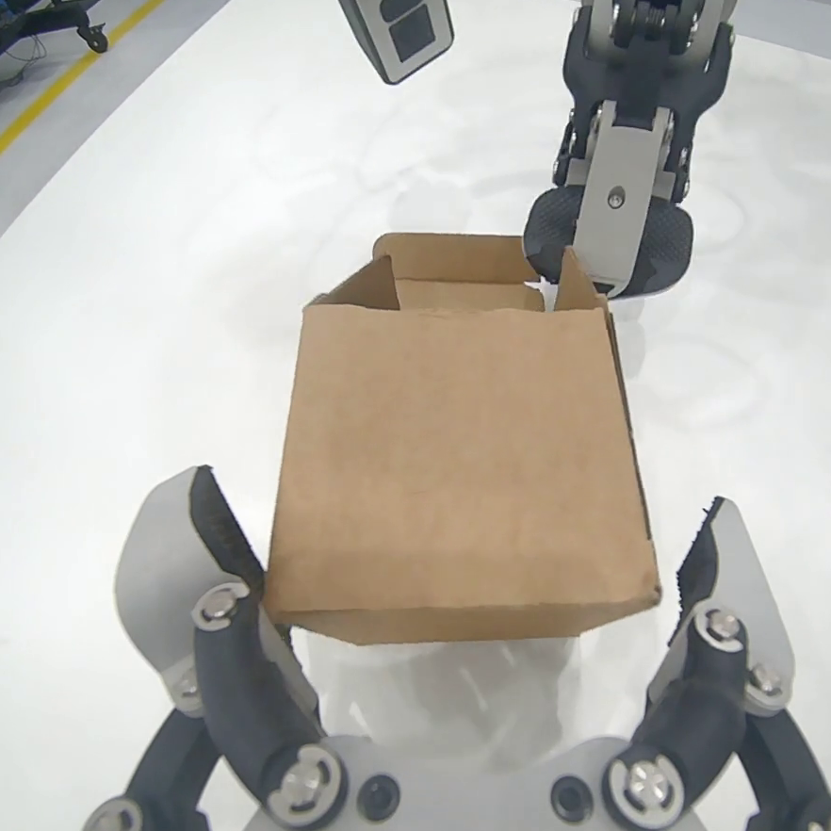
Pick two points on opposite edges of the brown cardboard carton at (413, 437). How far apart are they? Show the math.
Actual size: about 8.2 cm
Endpoints: (285, 442), (631, 430)
Size in pixels = sqrt((631 - 285)^2 + (442 - 430)^2) = 346 px
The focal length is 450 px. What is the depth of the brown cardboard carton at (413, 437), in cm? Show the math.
Distance from the camera = focal length * actual size / size in pixels = 450 * 8.2 / 346 = 10.7 cm
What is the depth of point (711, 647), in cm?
7.7
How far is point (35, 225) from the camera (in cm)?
24.1
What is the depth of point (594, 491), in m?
0.102
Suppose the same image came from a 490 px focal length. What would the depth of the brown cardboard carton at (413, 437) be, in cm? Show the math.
Distance from the camera = focal length * actual size / size in pixels = 490 * 8.2 / 346 = 11.6 cm
